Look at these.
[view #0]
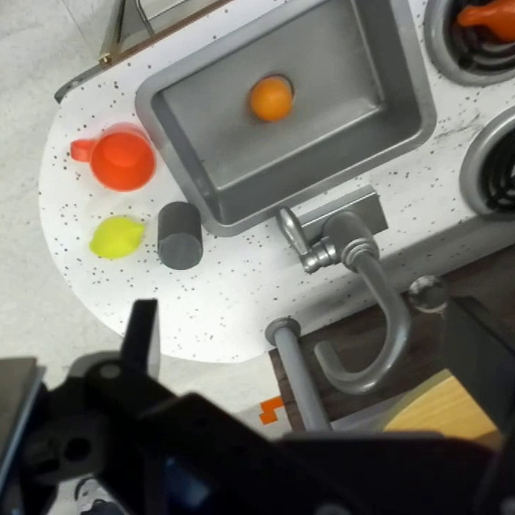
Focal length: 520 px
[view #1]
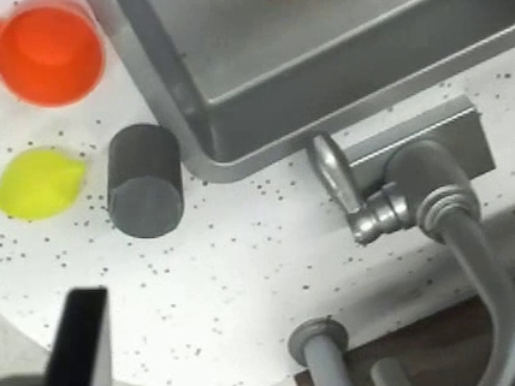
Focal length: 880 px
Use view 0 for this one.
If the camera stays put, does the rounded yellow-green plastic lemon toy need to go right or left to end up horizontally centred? right
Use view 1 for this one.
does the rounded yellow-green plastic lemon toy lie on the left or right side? left
